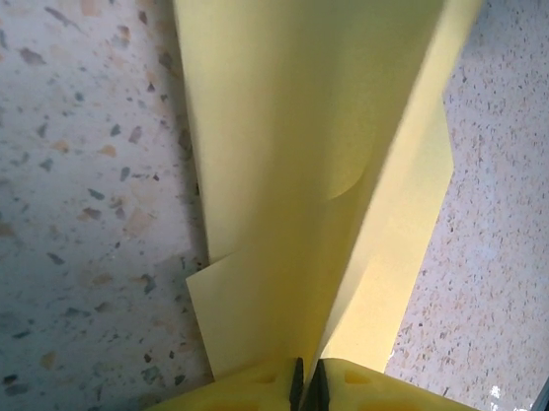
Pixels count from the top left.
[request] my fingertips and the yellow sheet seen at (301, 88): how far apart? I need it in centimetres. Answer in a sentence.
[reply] From the fingertips, the distance to the yellow sheet seen at (301, 88) comes to 6.9 cm.
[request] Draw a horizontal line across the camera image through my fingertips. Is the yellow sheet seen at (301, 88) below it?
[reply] No.
